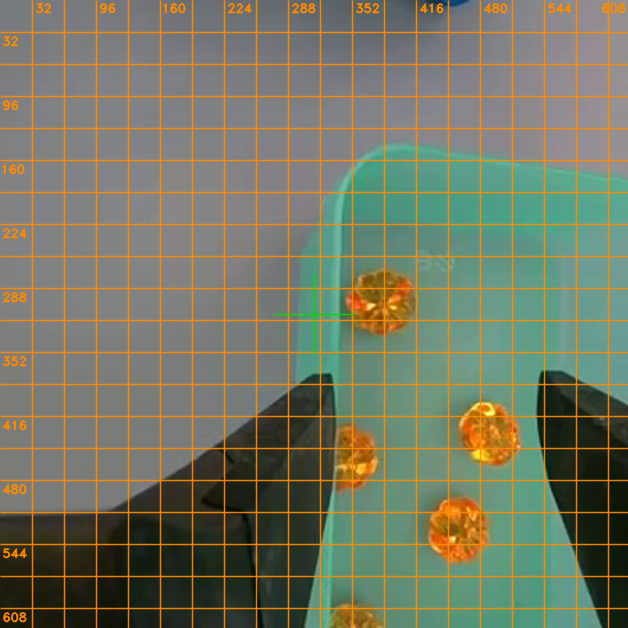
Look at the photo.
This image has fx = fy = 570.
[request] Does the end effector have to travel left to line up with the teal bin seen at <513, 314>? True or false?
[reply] false
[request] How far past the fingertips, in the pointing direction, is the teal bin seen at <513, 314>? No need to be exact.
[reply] 111 mm
